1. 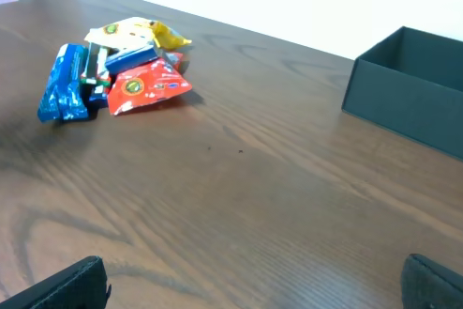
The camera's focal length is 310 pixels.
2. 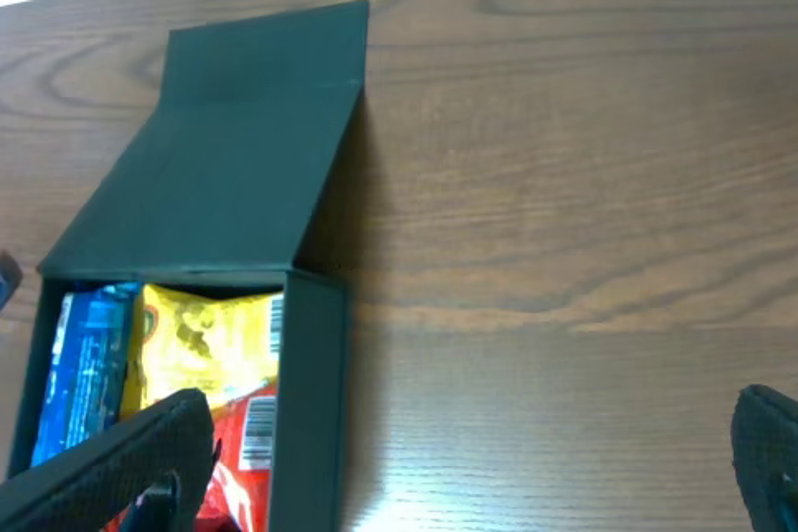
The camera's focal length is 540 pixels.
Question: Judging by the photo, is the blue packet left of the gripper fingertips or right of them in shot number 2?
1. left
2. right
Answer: 1. left

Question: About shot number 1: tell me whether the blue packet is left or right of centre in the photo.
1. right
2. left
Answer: 2. left

